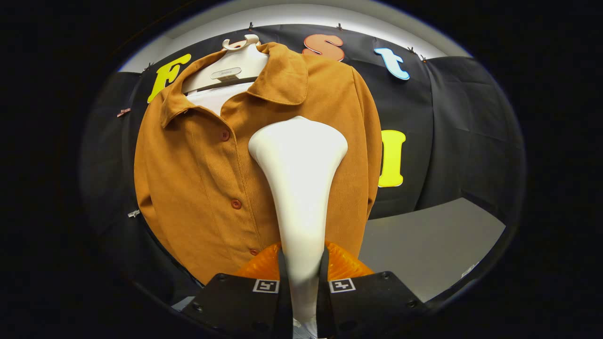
Operator: Tell me if the spot at pixel <246, 210> is nearer to the camera than 12 centimeters. Return a boolean.
Robot: False
Operator: please estimate depth for the spot at pixel <212, 87>
Report lengths in cm. Just the number.
Robot: 15.9
Operator: Give the depth of the spot at pixel <238, 172> relative to the camera. Report lengths in cm. Just the number.
Robot: 17.1
Operator: Range to the spot at pixel <310, 100> (cm)? Just the number.
Robot: 16.4
Operator: In this image, which is closer: the spot at pixel <294, 266> or the spot at pixel <238, 214>?
Robot: spot at pixel <294, 266>
Operator: Can you tell how far the spot at pixel <423, 133> is from the camera (cm)? Just the number.
Robot: 61.5
